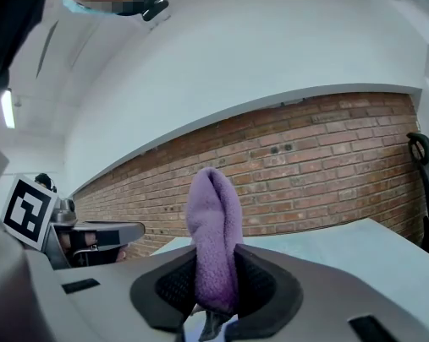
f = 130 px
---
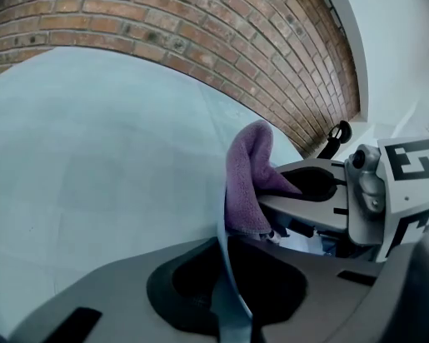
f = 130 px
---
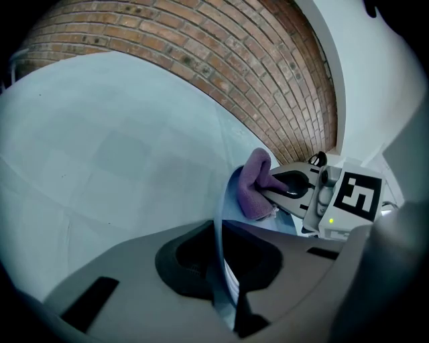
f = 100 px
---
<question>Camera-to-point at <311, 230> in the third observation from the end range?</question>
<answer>around 49.0 cm</answer>
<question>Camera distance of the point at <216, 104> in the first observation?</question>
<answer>around 57.8 cm</answer>
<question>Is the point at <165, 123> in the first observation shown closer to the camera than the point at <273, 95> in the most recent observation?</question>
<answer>no</answer>
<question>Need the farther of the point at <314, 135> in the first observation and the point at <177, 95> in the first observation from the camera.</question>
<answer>the point at <177, 95> in the first observation</answer>
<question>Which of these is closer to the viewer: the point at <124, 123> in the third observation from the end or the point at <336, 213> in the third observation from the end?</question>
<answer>the point at <336, 213> in the third observation from the end</answer>
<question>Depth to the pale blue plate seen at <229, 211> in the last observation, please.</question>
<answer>around 13.7 cm</answer>
